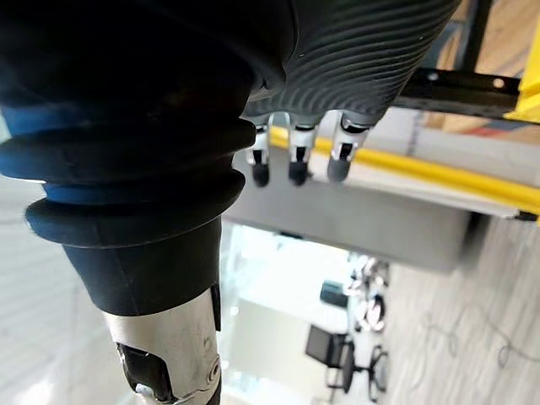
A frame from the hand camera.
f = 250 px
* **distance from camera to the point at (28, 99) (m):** 0.05
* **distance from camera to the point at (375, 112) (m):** 0.11
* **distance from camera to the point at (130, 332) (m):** 0.08
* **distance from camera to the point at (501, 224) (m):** 1.11
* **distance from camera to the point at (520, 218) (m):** 1.03
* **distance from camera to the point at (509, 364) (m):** 0.92
